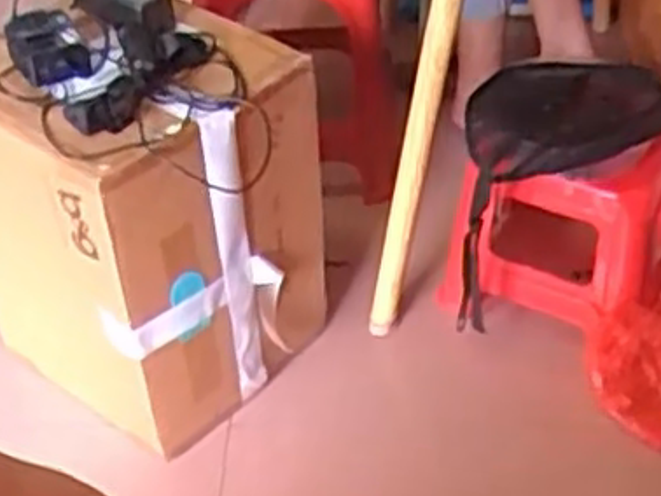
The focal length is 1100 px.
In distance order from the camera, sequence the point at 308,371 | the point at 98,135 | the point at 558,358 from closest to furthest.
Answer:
the point at 98,135
the point at 558,358
the point at 308,371

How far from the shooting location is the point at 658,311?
1.45m

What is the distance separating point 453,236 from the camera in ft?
5.33

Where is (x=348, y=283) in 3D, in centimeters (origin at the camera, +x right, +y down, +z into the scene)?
(2.9, 5.7, 174.3)

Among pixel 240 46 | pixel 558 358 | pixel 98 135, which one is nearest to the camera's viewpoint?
pixel 98 135

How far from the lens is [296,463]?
168.3 centimetres

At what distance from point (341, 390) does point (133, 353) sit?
17.82 inches

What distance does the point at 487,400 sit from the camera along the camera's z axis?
154.9cm

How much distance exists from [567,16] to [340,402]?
2.675 feet

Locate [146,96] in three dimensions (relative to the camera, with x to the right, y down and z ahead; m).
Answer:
(-0.203, -0.167, 1.224)

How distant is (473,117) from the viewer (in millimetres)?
1363

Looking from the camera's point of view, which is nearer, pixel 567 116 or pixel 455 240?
pixel 567 116

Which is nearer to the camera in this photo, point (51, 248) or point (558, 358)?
point (51, 248)

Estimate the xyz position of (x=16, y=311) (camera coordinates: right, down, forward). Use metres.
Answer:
(-0.391, 0.080, 1.379)

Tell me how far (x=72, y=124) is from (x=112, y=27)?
0.19 metres

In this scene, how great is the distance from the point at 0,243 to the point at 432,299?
63.4 cm

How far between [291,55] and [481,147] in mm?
263

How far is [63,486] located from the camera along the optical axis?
39.7 cm

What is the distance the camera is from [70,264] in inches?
49.53

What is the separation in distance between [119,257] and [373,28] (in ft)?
2.20

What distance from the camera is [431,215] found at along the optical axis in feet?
5.39

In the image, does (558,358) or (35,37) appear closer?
(35,37)

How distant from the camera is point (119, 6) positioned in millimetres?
1343
